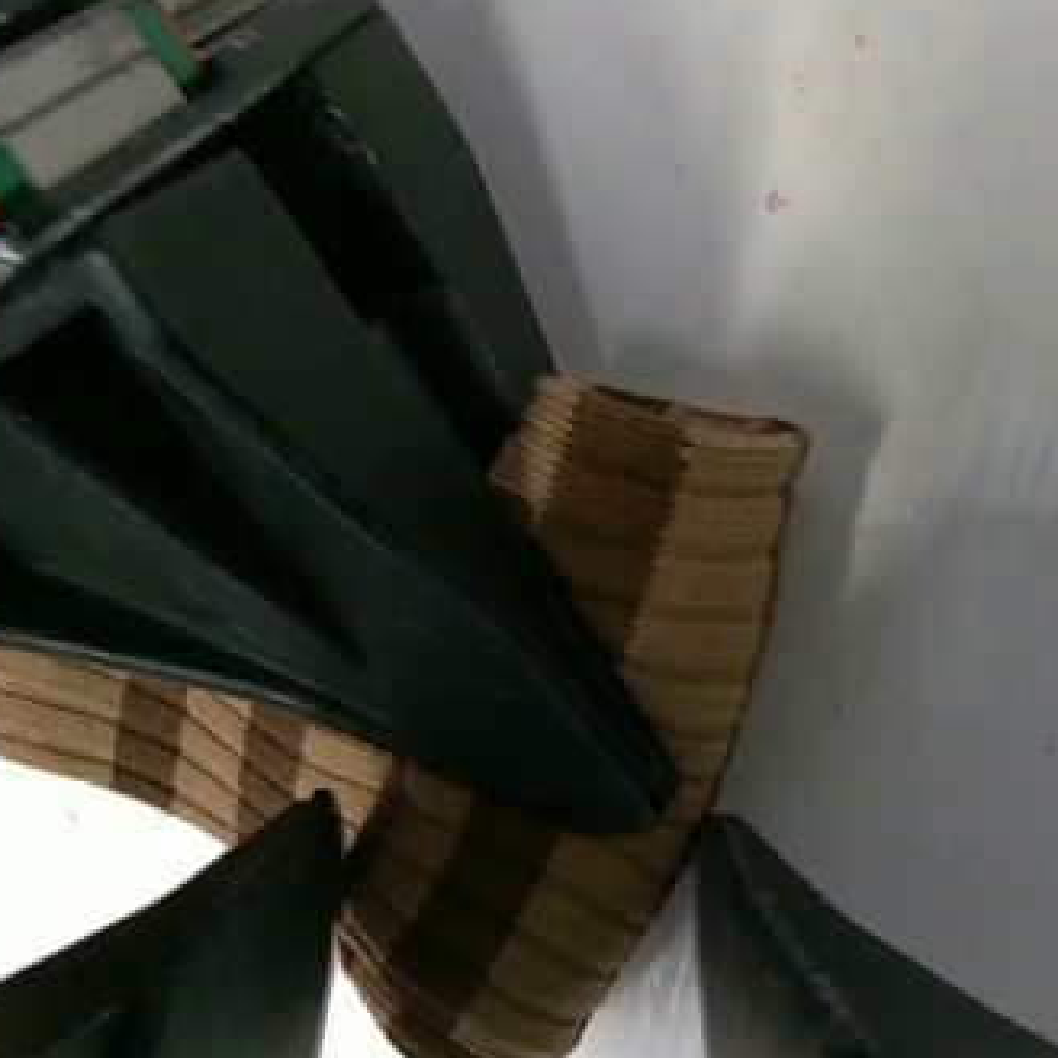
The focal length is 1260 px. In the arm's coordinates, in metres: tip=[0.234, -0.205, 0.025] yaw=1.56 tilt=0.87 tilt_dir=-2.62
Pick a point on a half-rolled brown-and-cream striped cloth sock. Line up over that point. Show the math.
Half-rolled brown-and-cream striped cloth sock: at (490, 927)
Where the gripper would land: (586, 807)
Gap right in the picture ≈ 0.000 m
Gap up in the picture ≈ -0.009 m
Picture right, in the arm's axes = (cos(yaw), sin(yaw)) = (cos(1.56), sin(1.56)) = (0.011, 1.000)
Picture up, in the arm's axes = (-sin(yaw), cos(yaw)) = (-1.000, 0.011)
Move = gap right × picture right + gap up × picture up = 0.000 × (0.011, 1.000) + (-0.009) × (-1.000, 0.011) = (0.009, 0.000) m
Target = tip + move = (0.234, -0.205) + (0.009, 0.000) = (0.243, -0.205) m
Length of the move = √(0.009² + 0.000²) = 0.009 m
Lined up before the move (within 0.02 m)? 0.009 < 0.02, so yes
